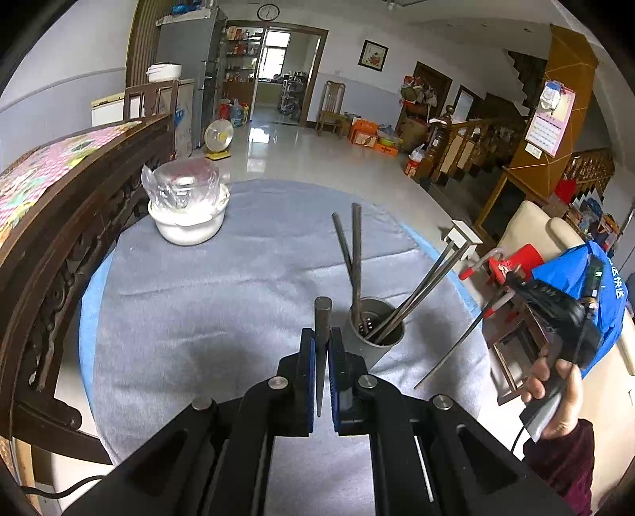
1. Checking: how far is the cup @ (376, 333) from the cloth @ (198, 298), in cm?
About 29.9 cm.
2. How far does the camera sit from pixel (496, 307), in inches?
I'd estimate 49.2 in.
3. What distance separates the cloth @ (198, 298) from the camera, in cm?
Its depth is about 38.9 cm.
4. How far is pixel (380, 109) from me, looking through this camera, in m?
The depth is 3.798 m.
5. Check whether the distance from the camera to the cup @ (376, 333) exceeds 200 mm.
yes
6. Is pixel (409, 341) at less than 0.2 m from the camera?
no
